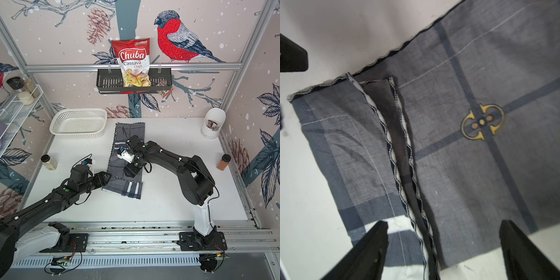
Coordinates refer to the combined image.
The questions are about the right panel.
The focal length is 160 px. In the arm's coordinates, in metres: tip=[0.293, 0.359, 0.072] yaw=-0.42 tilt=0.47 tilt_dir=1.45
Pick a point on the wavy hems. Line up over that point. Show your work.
Wavy hems: at (409, 149)
Where the gripper would land: (451, 193)
Error right in the image ~ -0.042 m
Error up in the image ~ 0.039 m
Image right, in the arm's axes = (cos(yaw), sin(yaw)) = (cos(-0.42), sin(-0.42)) = (0.913, -0.408)
Image up, in the arm's axes = (-sin(yaw), cos(yaw)) = (0.408, 0.913)
Move = error right * image right + error up * image up = -0.042 * (0.913, -0.408) + 0.039 * (0.408, 0.913) = (-0.022, 0.053) m
Target = tip + move = (0.293, 0.359) + (-0.022, 0.053) = (0.271, 0.412) m
Length of the move = sqrt((-0.022)**2 + 0.053**2) = 0.057 m
Already lined up (within 0.02 m)? 0.057 >= 0.02, so no
